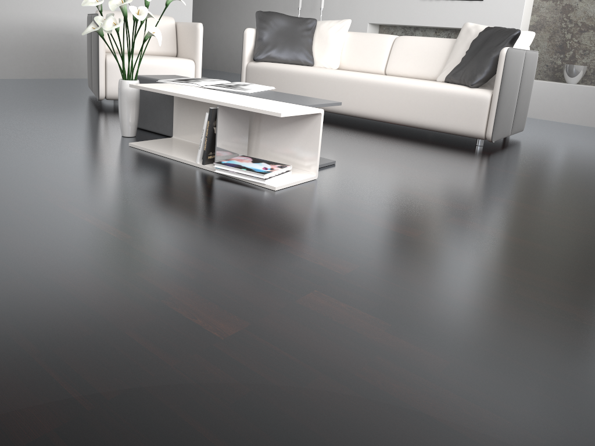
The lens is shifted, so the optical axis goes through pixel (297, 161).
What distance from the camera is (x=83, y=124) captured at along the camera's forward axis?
10.0 ft

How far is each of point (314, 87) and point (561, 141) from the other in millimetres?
1955

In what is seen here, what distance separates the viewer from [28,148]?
2.38m

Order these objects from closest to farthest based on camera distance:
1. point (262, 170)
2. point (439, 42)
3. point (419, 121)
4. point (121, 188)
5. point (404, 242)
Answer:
point (404, 242), point (121, 188), point (262, 170), point (419, 121), point (439, 42)

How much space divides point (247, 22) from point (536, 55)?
4883mm

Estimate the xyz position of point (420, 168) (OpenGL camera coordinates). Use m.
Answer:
(0.64, -0.03, -2.67)

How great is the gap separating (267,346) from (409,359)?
283 mm

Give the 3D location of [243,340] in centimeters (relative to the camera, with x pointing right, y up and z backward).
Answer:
(-11, -36, -103)

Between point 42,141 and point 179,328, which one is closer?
point 179,328

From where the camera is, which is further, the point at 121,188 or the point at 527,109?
the point at 527,109

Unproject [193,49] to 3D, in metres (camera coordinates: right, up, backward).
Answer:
(-0.80, 0.87, -3.96)

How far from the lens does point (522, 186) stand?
2459 millimetres

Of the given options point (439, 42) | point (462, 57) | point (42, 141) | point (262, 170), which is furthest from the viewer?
point (439, 42)

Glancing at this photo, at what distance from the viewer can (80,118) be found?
3225 mm

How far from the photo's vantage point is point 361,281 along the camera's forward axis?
133 centimetres

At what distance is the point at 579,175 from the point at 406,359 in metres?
2.27

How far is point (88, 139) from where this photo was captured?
2.68 metres

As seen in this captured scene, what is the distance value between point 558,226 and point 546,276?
53 centimetres

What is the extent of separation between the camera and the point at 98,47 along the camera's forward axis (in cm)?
359

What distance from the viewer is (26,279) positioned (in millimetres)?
1200

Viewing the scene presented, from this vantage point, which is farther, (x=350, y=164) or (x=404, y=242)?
(x=350, y=164)

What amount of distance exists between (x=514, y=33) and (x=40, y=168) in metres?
2.84

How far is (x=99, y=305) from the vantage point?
111 cm
